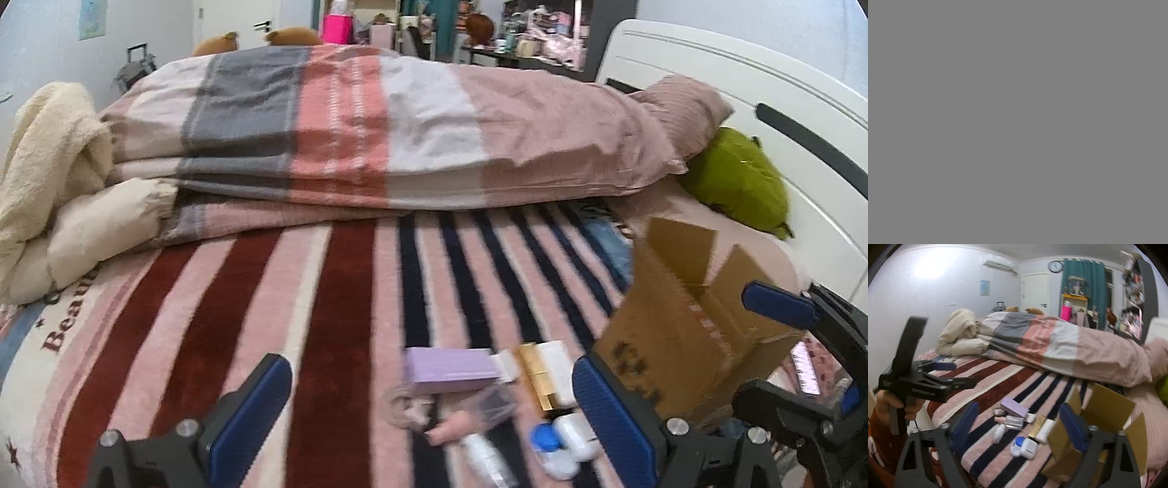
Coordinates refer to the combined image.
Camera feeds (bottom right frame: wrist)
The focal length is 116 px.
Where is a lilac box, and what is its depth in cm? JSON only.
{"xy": [1014, 408], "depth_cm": 34.4}
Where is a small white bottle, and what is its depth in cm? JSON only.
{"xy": [999, 430], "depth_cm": 28.7}
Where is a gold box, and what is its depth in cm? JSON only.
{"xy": [1037, 425], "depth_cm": 31.4}
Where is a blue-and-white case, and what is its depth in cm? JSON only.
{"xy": [1015, 450], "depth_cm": 24.6}
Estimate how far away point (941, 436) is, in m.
0.060
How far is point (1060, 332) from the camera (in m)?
0.596
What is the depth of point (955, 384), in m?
0.140
